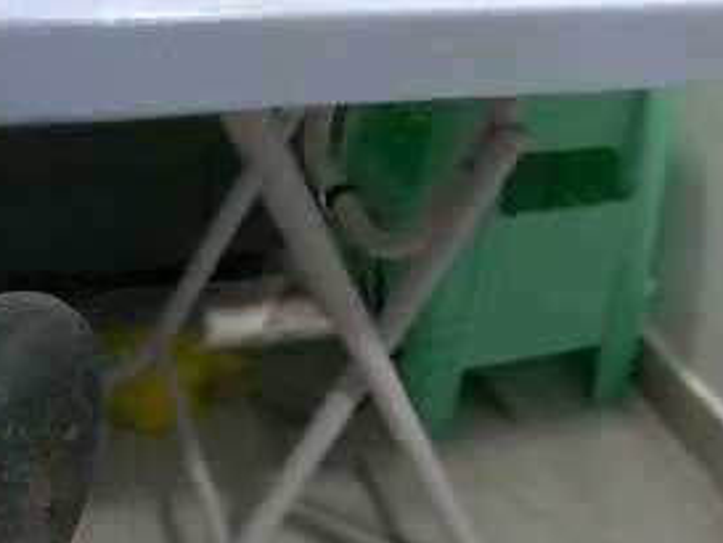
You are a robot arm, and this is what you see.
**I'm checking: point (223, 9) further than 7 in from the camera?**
yes

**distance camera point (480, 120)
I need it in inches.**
31.9 in

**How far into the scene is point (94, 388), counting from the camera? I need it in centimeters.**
9.8 cm

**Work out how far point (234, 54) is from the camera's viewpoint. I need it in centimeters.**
43.5 cm

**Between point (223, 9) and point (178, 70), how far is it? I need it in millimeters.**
30 mm

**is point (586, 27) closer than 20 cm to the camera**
no

